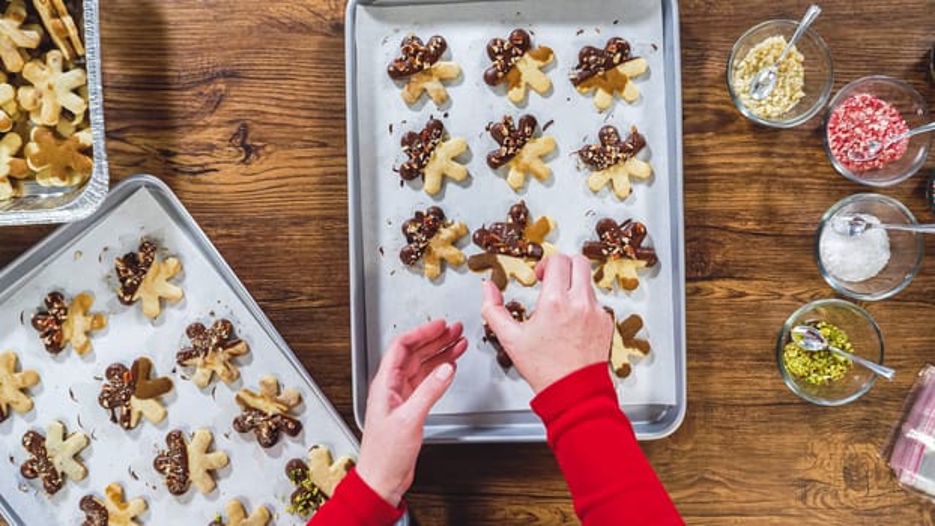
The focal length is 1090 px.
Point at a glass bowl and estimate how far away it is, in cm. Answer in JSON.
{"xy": [810, 66], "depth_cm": 101.8}
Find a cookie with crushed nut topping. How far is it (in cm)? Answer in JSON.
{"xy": [513, 247], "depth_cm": 101.5}
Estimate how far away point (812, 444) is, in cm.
103.1
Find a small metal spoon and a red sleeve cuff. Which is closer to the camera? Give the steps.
Small metal spoon: pixel (820, 343), depth ≈ 100.5 cm
Red sleeve cuff: pixel (573, 391), depth ≈ 88.1 cm
Depths: 88.1 < 100.5
Closer to the camera: red sleeve cuff
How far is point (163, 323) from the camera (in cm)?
104.2
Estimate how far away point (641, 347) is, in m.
1.006
